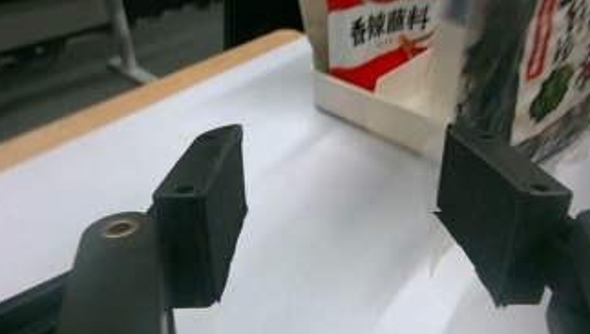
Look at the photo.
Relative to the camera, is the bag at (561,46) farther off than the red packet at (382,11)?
Nope.
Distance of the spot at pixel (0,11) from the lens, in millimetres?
1464 mm.
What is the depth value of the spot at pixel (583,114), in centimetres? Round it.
24 cm.
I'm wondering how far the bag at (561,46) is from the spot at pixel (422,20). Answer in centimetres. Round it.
27 cm.
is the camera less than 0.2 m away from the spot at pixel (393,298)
Nope.
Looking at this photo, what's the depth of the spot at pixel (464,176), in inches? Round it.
4 in.
